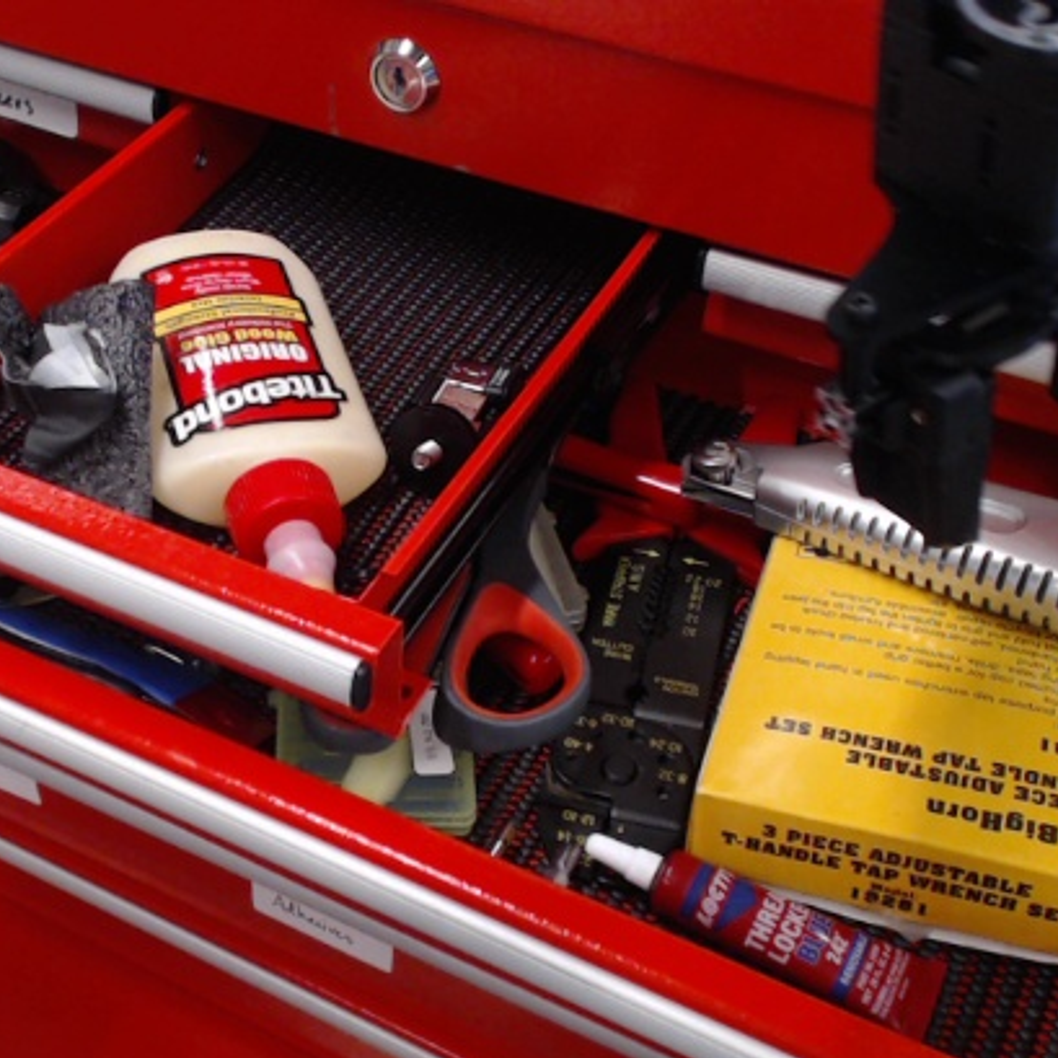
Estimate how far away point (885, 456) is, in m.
0.324
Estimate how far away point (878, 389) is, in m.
0.293
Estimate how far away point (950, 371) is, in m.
0.288
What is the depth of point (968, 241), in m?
0.289
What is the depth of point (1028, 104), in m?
0.263
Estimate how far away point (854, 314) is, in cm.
28.1
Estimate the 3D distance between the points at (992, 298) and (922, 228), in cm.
2.2
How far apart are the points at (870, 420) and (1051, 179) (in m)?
0.051
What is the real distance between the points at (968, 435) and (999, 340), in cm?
2.0
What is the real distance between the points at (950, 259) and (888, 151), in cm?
2.9
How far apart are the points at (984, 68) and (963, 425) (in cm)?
6.3
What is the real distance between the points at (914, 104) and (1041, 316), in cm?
4.8
